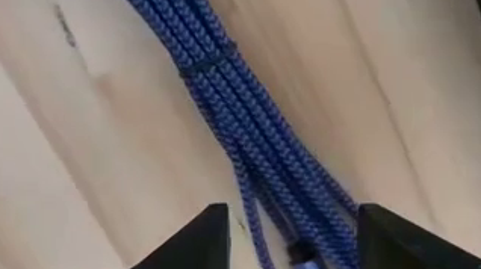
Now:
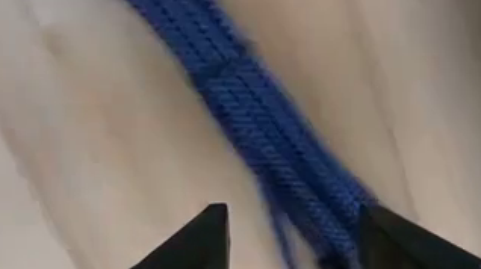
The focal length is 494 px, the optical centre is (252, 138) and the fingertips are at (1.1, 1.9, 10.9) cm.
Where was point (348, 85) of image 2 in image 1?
[354, 97]
